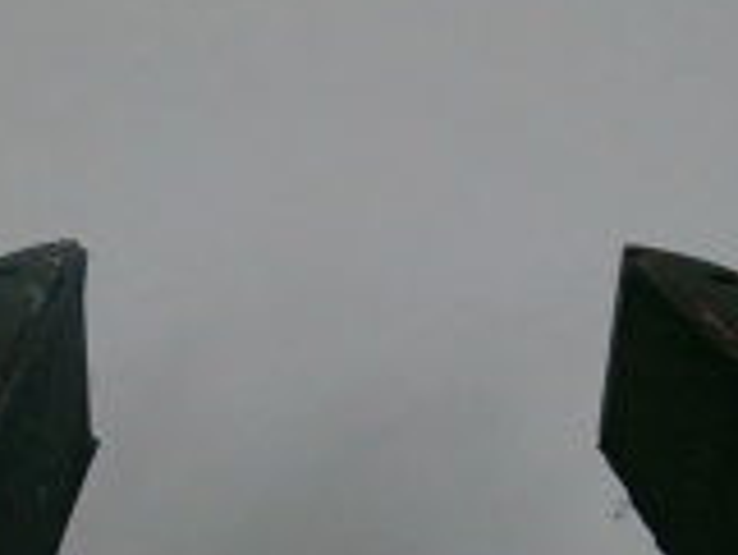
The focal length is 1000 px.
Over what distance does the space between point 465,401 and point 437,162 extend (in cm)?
5.4

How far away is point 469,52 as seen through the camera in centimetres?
22.1

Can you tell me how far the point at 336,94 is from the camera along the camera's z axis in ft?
0.676

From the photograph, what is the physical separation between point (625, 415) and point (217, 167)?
10.8 cm

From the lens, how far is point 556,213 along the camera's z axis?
193 mm

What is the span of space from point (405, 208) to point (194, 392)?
5.6 cm

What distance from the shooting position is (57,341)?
88mm

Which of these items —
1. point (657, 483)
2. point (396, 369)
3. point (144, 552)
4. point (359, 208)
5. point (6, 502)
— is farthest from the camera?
point (359, 208)

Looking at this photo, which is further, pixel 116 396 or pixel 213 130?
pixel 213 130

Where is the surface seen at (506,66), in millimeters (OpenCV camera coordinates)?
(29, -46, 220)

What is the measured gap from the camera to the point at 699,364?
0.088 meters

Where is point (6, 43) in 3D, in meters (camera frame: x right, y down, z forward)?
(-0.076, -0.049, 0.202)

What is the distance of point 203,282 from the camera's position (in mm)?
170

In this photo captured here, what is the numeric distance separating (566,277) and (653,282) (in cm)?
8.8

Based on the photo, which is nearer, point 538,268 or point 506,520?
point 506,520

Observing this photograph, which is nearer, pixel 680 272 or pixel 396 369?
pixel 680 272

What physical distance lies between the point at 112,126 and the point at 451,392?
8.4 centimetres

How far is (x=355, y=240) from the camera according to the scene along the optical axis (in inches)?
7.12

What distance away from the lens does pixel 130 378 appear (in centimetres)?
15.5

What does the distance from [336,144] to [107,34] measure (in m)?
0.057

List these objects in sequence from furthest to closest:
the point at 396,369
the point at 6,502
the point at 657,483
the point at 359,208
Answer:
1. the point at 359,208
2. the point at 396,369
3. the point at 657,483
4. the point at 6,502

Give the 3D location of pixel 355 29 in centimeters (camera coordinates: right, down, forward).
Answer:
(-0.4, -5.5, 22.0)

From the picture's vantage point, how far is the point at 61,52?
0.202 m
